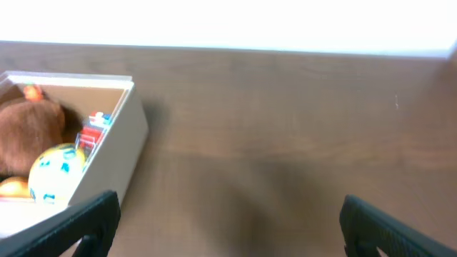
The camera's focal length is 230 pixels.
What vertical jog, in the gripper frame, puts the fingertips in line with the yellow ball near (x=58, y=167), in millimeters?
down 64 millimeters
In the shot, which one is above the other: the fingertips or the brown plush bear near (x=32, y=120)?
the brown plush bear near (x=32, y=120)
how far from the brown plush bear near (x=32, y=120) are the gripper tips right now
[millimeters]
315 millimeters
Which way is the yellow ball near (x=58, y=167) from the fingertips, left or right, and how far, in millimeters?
left 174 millimeters
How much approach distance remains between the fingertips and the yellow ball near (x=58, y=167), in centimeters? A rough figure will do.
12 centimeters
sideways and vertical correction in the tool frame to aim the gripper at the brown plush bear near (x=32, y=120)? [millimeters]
left 245 millimeters, then down 40 millimeters
